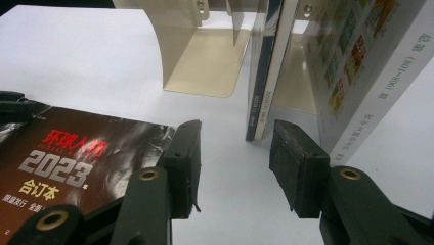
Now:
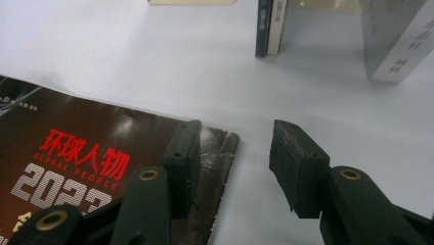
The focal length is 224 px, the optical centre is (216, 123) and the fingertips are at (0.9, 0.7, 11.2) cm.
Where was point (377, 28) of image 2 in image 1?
[326, 129]
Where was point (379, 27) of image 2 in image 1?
[327, 128]
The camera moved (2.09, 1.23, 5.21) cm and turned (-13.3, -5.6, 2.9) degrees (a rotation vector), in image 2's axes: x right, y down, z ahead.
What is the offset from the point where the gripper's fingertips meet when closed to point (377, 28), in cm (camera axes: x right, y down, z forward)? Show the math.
In image 1: (326, 129)
Lens distortion: too large to triangulate
Estimated depth ~ 12.9 cm
Right of the camera ~ 9.4 cm
Down from the camera ~ -5.6 cm
From the fingertips = (right, down, depth) - fingertips = (9.4, -5.6, 12.9) - (0.9, 0.7, 11.2) = (8.5, -6.3, 1.7) cm
Between the fingers? no
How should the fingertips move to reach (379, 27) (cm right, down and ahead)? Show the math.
In image 1: (327, 128)
Lens distortion: too large to triangulate
Estimated depth ~ 12.6 cm
Right of the camera ~ 9.3 cm
Down from the camera ~ -5.5 cm
From the fingertips = (right, down, depth) - fingertips = (9.3, -5.5, 12.6) - (0.9, 0.7, 11.2) = (8.4, -6.2, 1.4) cm
Between the fingers? no
